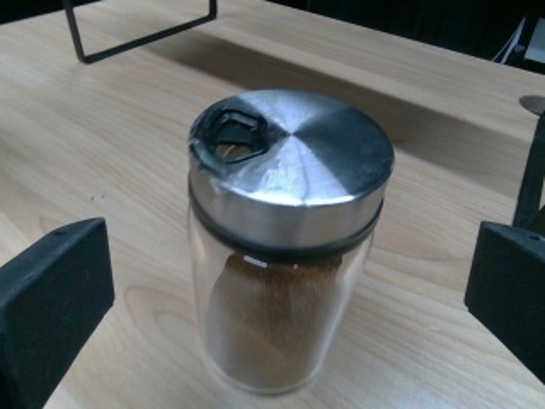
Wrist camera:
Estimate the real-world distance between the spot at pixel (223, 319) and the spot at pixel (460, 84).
34.8 centimetres.
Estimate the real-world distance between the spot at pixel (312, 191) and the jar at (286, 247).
1.5 centimetres.
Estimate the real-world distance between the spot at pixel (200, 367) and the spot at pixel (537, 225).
17.5 centimetres.
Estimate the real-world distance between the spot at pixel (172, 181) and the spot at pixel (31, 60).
22.5 centimetres.
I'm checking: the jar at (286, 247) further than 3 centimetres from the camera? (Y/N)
Y.
